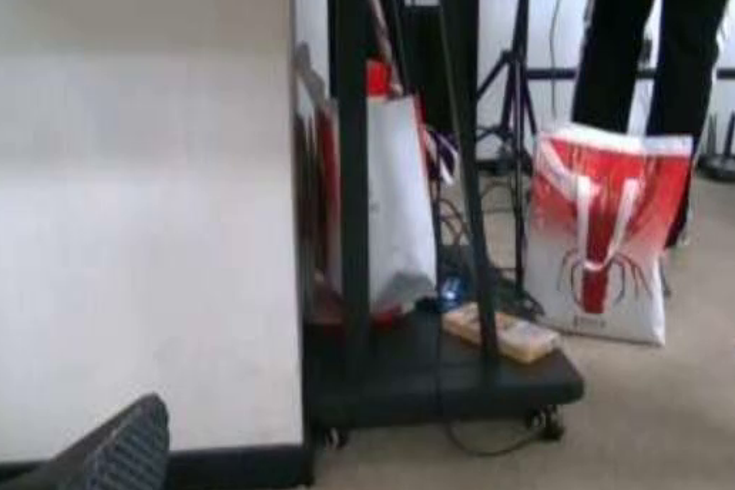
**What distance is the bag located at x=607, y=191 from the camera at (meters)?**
1.290m

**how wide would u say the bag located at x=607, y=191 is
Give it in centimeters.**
25.3cm

